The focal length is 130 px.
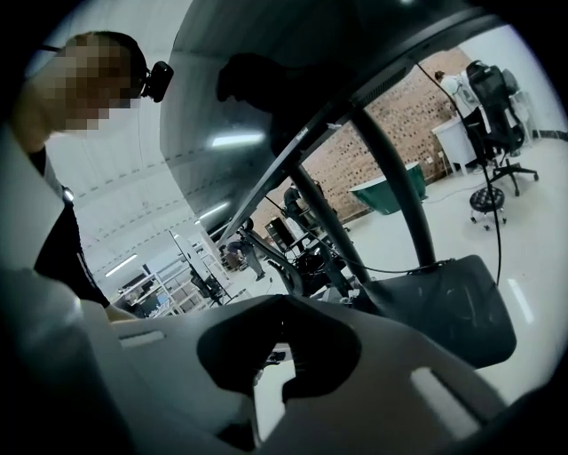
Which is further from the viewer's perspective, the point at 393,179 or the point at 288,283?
the point at 288,283

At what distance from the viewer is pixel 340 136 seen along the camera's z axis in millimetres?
2304

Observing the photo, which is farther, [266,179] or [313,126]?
[266,179]

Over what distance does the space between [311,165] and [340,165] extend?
657mm

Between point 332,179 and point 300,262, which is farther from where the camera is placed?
point 332,179

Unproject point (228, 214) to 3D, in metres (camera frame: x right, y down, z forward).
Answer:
(-0.171, -0.042, 0.394)

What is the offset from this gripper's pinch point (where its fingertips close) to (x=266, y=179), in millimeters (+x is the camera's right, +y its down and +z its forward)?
(-25, -143, 128)

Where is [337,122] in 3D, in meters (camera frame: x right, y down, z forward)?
(0.069, -0.136, 0.140)

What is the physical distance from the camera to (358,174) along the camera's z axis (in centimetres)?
248.2

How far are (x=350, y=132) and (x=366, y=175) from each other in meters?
0.919

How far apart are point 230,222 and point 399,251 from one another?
1.638m

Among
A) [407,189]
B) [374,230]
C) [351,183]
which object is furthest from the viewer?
[351,183]

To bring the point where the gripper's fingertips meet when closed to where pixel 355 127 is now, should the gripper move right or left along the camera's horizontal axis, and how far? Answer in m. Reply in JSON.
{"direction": "right", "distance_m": 0.157}

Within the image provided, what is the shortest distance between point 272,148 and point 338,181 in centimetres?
299.6

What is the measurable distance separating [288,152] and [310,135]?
0.041 meters

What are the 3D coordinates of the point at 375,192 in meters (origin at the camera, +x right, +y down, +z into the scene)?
(1.522, -0.600, 1.949)

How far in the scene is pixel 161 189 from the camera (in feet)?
7.570

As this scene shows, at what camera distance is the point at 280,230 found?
3.687 metres

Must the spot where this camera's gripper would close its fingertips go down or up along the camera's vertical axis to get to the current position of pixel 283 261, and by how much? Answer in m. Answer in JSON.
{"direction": "down", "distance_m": 0.159}

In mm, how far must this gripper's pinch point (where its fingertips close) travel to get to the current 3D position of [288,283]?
895

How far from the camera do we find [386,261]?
1.221 metres

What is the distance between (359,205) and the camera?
9.025 ft

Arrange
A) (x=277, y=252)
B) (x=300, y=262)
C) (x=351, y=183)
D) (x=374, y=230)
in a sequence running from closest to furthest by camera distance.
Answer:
1. (x=277, y=252)
2. (x=300, y=262)
3. (x=374, y=230)
4. (x=351, y=183)

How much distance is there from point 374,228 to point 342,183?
126.3cm

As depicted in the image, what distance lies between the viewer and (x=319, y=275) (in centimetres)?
88.3

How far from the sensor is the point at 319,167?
285.1cm

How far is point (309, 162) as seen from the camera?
9.592 ft
